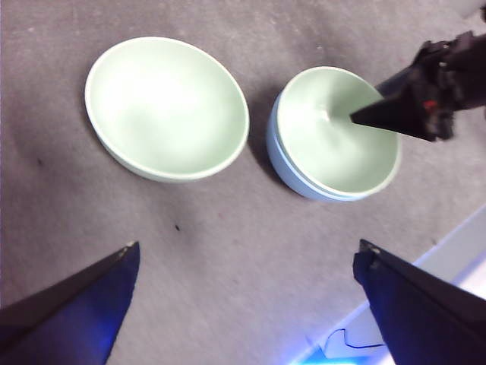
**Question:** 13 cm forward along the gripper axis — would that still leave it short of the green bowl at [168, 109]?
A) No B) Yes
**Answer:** B

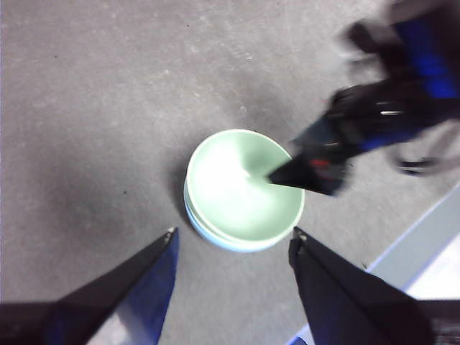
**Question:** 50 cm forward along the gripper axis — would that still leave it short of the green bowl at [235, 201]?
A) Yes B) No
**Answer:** B

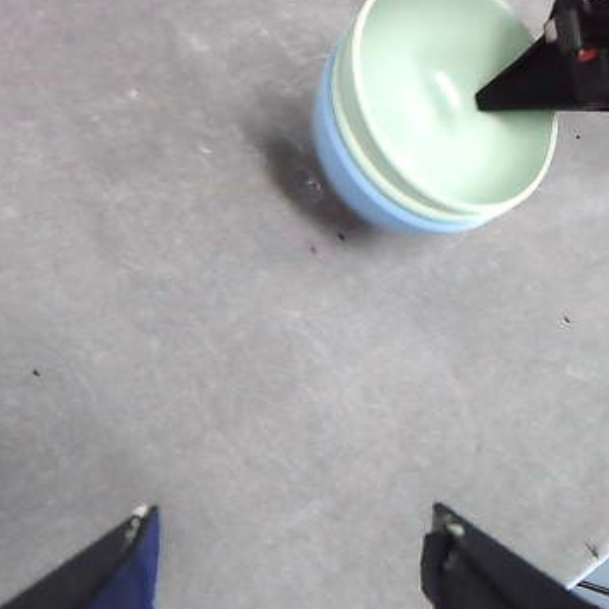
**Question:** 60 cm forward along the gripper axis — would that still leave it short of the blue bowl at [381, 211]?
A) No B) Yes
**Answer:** A

